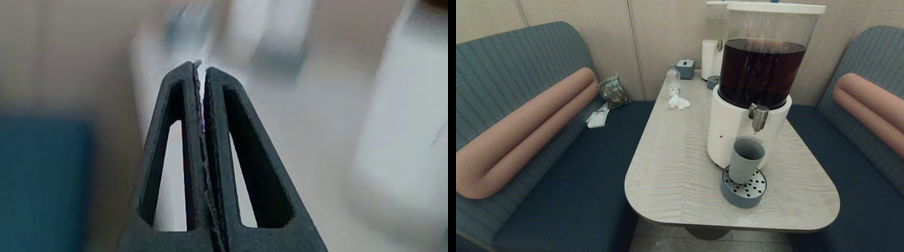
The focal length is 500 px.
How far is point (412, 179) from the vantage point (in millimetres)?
624

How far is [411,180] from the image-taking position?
0.625 meters

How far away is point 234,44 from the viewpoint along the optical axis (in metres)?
1.330

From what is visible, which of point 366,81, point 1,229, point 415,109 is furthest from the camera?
point 366,81

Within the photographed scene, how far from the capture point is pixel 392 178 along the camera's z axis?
64.2cm

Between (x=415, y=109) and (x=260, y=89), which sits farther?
(x=260, y=89)

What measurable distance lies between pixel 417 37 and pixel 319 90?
0.585m

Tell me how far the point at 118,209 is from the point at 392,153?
1.251 meters

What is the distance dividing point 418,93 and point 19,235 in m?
0.731

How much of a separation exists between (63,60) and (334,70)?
2.580ft

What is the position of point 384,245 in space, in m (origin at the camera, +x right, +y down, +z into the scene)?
(0.185, 0.138, 0.622)

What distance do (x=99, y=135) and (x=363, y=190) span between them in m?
1.088

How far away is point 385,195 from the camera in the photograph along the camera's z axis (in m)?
0.652

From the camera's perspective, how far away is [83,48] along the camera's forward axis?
1.468m

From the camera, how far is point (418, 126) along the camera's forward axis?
0.607 metres

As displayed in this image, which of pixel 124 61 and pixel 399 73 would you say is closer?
pixel 399 73

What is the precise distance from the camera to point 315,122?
3.209 feet

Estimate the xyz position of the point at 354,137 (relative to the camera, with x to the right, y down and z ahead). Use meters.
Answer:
(0.232, 0.019, 0.937)

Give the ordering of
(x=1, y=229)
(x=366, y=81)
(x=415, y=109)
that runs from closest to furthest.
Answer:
(x=415, y=109)
(x=1, y=229)
(x=366, y=81)

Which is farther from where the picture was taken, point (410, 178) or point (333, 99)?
point (333, 99)

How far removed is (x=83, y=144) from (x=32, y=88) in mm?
305

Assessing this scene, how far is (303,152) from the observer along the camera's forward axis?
0.833 meters

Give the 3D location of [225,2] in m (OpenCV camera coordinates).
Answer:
(0.004, -0.380, 1.530)
